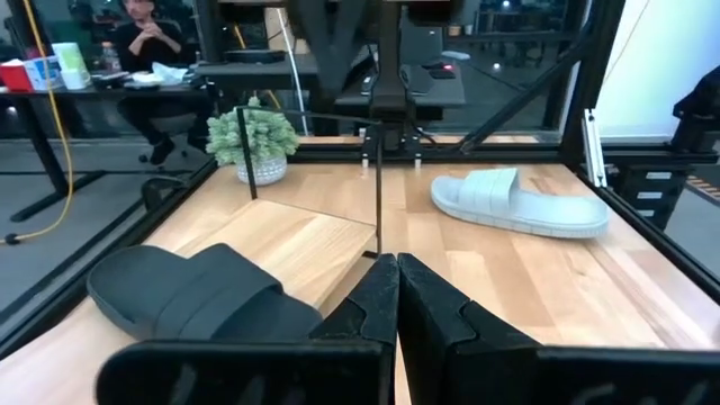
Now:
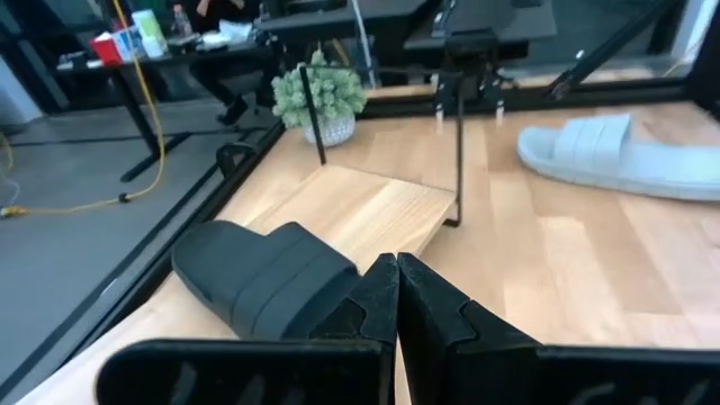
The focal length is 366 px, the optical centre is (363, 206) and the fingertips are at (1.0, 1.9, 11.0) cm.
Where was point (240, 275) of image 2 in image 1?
[164, 292]
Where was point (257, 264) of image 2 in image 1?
[183, 282]
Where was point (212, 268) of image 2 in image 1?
[134, 289]
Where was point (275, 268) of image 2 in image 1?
[201, 284]
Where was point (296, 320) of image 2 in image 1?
[219, 332]
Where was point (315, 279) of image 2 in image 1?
[241, 294]
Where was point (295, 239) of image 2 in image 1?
[222, 259]
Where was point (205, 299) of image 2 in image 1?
[123, 320]
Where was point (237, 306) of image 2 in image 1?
[160, 322]
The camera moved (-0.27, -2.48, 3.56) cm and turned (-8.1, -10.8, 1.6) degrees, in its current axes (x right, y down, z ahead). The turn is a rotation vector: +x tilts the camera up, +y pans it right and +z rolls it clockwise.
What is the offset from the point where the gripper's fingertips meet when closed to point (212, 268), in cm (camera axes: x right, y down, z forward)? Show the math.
Match in image 1: (134, 289)
Lens distortion: small
With the camera's turn undone = (134, 289) rotated by (8.1, 10.8, -1.6) degrees = (226, 236)
Parallax in y = 236 - 268 = -32 px
Pixels from centre = 236 - 206 = 30 px
Depth = (focal length × move down - pixels from centre × move ahead) / parallax = (366 × (-2.48) - 30 × 3.56) / (-32) = (-907.68 - 106.8) / (-32) = -1014.48 / (-32) = 31.7 cm
Right of the camera ≈ -13.2 cm
Down from the camera ≈ 5.5 cm
From the fingertips = (right, down, depth) - fingertips = (-13.2, 5.5, 31.7) - (1.0, 1.9, 11.0) = (-14.2, 3.6, 20.7) cm
Would closing now pinch that exact spot? no
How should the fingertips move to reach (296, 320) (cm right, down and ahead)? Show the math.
Match in image 1: (219, 332)
Lens distortion: small
With the camera's turn undone = (219, 332) rotated by (8.1, 10.8, -1.6) degrees = (300, 274)
Parallax in y = 274 - 320 = -46 px
Pixels from centre = 274 - 206 = 68 px
Depth = (focal length × move down - pixels from centre × move ahead) / parallax = (366 × (-2.48) - 68 × 3.56) / (-46) = (-907.68 - 242.08) / (-46) = -1149.76 / (-46) = 25.0 cm
Right of the camera = (x - centre x) × depth / focal length = (296 - 363) × 25.0 / 366 = -4.6 cm
Down from the camera = (y - centre y) × depth / focal length = (320 - 206) × 25.0 / 366 = 7.8 cm
From the fingertips = (right, down, depth) - fingertips = (-4.6, 7.8, 25.0) - (1.0, 1.9, 11.0) = (-5.6, 5.9, 14.0) cm
Would closing now pinch that exact spot? no
